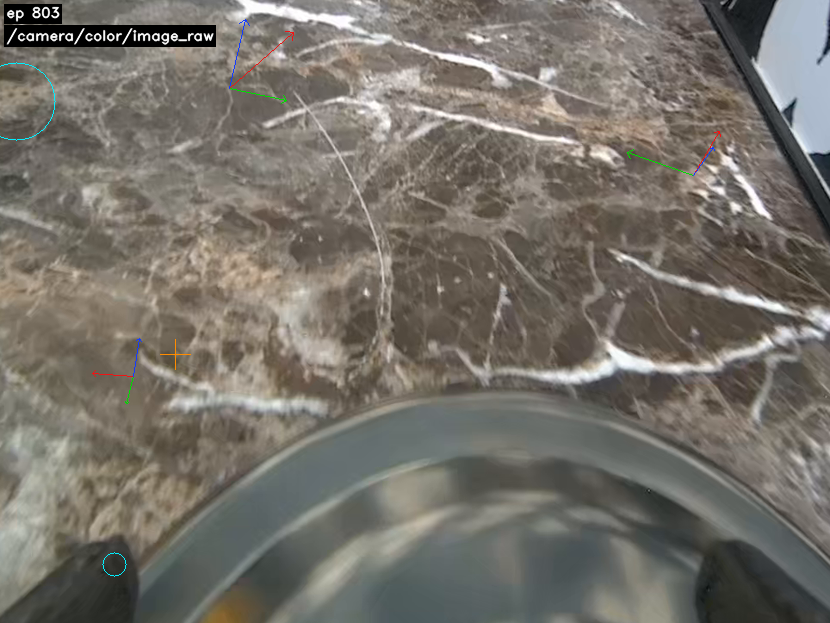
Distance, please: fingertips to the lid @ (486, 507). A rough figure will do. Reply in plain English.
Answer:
My estimate: 3 inches.
